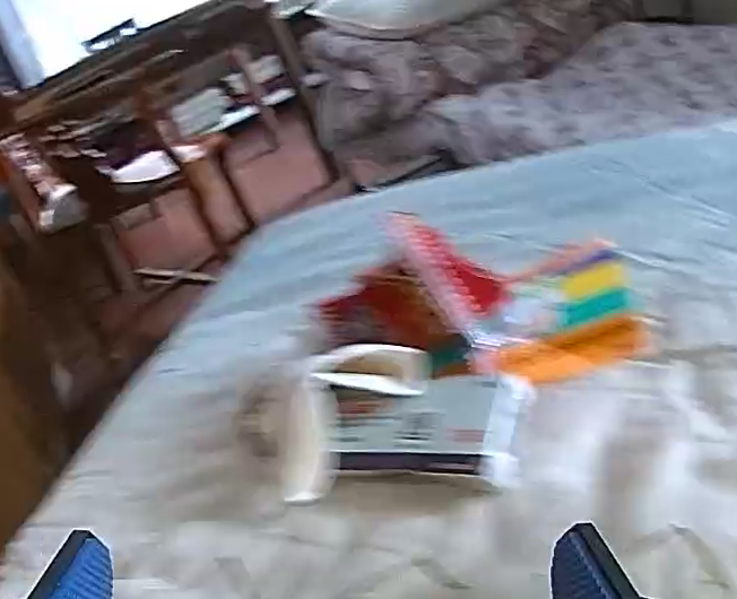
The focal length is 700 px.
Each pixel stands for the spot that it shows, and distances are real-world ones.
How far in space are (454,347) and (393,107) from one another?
4.322 feet

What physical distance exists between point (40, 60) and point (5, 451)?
108.59 inches

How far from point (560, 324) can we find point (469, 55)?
1.343 metres

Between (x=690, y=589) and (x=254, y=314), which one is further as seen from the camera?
(x=254, y=314)

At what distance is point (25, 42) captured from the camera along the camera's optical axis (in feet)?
10.247

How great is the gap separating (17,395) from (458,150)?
103.7 centimetres

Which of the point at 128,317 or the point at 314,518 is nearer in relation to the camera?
the point at 314,518

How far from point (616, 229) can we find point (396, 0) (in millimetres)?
1344

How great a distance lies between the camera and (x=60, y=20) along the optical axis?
313.8 cm

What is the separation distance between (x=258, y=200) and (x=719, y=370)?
2.390m

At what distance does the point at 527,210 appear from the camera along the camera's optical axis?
46.3 cm

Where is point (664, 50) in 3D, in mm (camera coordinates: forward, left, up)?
(1400, -664, 568)

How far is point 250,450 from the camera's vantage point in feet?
1.124

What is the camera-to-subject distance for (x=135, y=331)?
6.228ft

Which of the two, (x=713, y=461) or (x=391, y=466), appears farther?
(x=391, y=466)

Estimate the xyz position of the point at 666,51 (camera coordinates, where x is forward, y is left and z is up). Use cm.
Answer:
(138.6, -66.3, 56.1)

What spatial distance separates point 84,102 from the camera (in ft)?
4.396

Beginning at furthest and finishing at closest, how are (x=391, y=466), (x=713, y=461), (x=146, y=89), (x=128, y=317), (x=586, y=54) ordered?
(x=128, y=317)
(x=586, y=54)
(x=146, y=89)
(x=391, y=466)
(x=713, y=461)

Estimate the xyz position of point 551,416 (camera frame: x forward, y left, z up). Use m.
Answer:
(0.287, -0.078, -0.049)

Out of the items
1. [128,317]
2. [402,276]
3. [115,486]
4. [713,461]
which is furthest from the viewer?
[128,317]

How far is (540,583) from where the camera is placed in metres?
0.216

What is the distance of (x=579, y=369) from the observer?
306 mm

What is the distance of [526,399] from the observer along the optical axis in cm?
30.2
